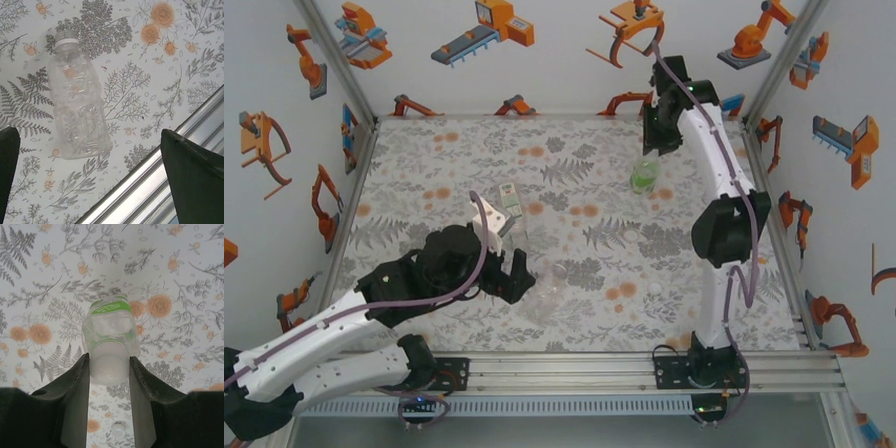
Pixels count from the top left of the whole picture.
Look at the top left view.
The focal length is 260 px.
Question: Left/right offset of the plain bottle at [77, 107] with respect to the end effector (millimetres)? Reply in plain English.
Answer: The TCP must translate sideways to align with the plain bottle at [77, 107], by 16 millimeters to the left.

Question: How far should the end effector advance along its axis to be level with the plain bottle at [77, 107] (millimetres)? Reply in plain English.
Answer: Only counting the approach direction, the plain bottle at [77, 107] is forward of the fingertip plane by 140 millimeters.

